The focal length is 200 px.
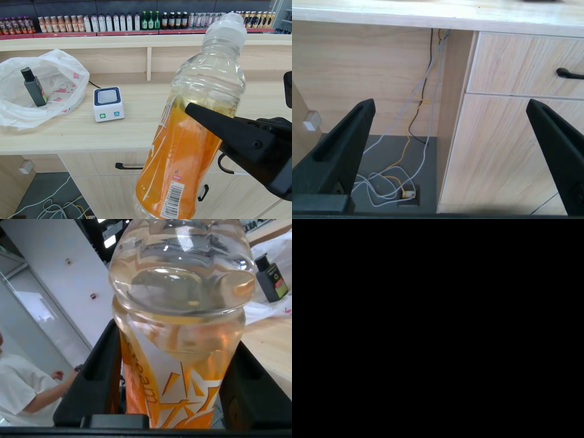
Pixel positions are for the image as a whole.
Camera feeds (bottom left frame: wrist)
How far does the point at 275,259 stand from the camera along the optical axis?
567 millimetres

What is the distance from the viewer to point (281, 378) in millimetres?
312

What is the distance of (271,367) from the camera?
0.343 meters

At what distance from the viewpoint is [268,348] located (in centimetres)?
38.7

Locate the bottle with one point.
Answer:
[180, 340]

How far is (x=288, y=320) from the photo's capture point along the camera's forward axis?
1.381 feet

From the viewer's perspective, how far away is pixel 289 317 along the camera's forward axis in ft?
1.391

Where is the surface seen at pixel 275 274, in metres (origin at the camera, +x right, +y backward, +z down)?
(0.354, -0.538, -0.148)

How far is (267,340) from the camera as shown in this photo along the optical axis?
40.9cm

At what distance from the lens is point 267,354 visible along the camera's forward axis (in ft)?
1.232
